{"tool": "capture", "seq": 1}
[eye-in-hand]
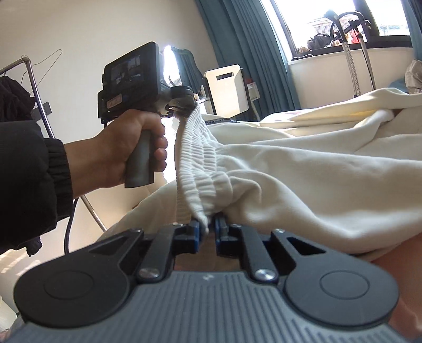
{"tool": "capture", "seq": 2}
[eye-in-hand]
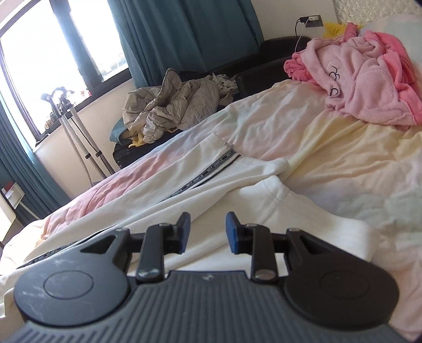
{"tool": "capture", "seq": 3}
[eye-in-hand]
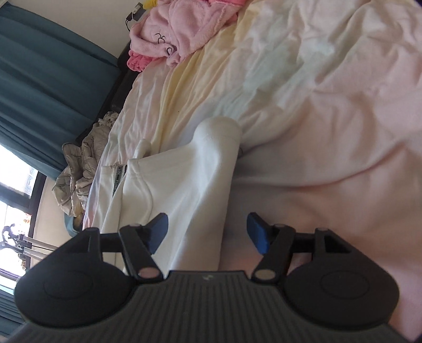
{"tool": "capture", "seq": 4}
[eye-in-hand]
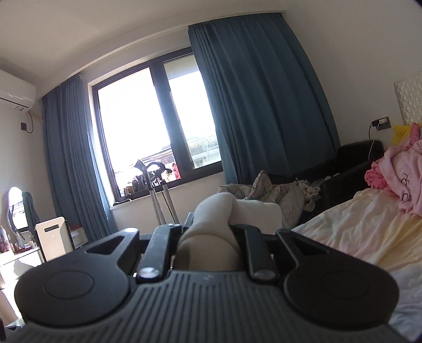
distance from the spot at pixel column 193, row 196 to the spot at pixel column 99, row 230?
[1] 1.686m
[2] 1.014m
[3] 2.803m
2
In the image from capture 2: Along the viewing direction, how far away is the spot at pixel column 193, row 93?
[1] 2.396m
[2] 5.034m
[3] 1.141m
3
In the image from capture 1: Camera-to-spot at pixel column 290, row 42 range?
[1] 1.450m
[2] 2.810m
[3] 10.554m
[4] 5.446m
1
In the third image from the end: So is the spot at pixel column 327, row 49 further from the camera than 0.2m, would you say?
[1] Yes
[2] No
1
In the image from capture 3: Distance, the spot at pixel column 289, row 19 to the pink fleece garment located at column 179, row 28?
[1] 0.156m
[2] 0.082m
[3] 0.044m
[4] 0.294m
4
